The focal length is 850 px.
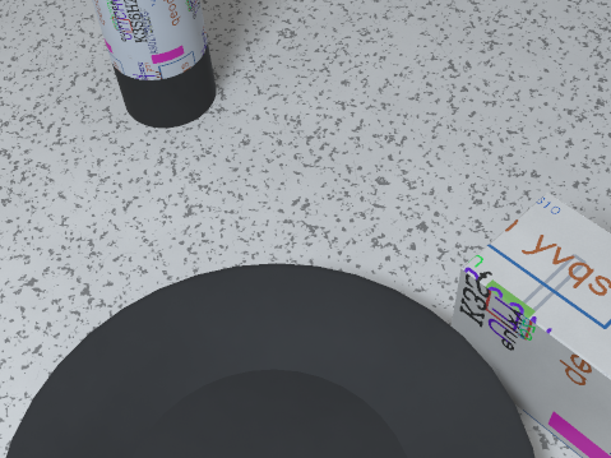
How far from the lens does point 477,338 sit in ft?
1.303

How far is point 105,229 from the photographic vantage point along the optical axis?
488 mm

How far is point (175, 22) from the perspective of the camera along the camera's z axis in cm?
47.8

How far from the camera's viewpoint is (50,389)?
0.399 metres

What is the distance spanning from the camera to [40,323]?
45.1 cm

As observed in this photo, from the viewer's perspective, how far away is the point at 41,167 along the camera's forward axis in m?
0.520

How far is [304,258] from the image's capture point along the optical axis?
1.535 feet

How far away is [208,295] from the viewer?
0.432 m

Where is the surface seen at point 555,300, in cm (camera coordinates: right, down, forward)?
(10.4, 3.0, 35.8)

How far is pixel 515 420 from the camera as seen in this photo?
1.238 feet
